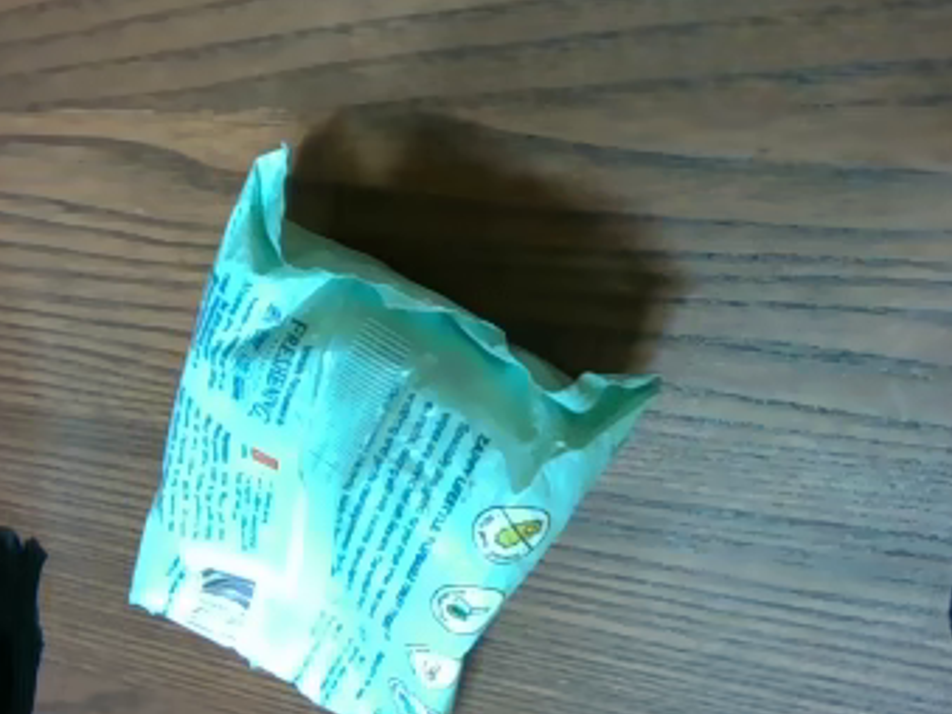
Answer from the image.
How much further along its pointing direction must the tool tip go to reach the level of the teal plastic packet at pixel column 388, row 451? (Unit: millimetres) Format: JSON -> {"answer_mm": 43}
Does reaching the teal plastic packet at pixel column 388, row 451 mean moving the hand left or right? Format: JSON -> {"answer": "left"}
